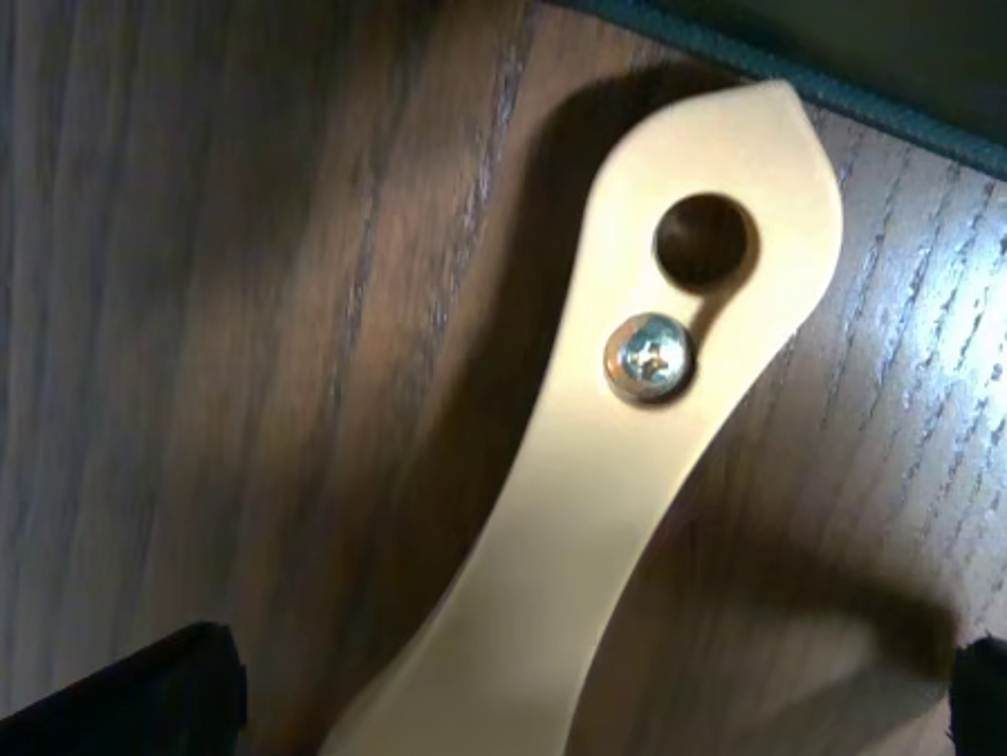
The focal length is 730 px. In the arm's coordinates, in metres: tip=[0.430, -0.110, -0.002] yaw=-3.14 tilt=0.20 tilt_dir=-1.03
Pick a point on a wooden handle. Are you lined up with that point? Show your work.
Wooden handle: at (449, 739)
Where the gripper would land: (594, 662)
Offset right in the image ~ -0.019 m
Offset up in the image ~ -0.011 m
Image right, in the arm's axes = (cos(yaw), sin(yaw)) = (cos(-3.14), sin(-3.14)) = (-1.000, -0.002)
Image up, in the arm's axes = (-sin(yaw), cos(yaw)) = (0.002, -1.000)
Move = offset right * image right + offset up * image up = -0.019 * (-1.000, -0.002) + (-0.011) * (0.002, -1.000) = (0.019, 0.011) m
New position = tip + move = (0.430, -0.110) + (0.019, 0.011) = (0.449, -0.099) m
Distance to move = sqrt(0.019**2 + 0.011**2) = 0.022 m
Lined up (within 0.02 m)? 0.022 >= 0.02, so no
